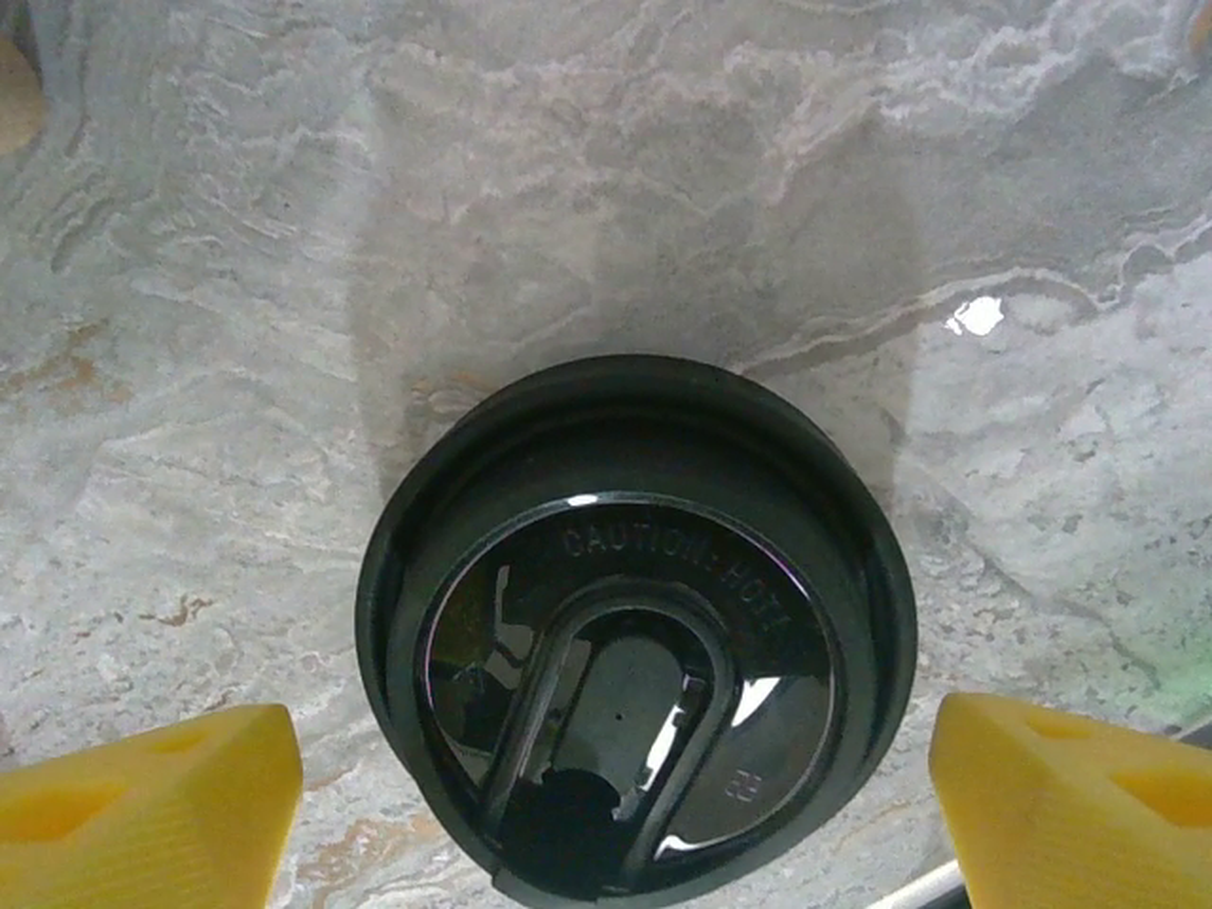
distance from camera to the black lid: 10.2 cm
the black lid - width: 8.0 cm
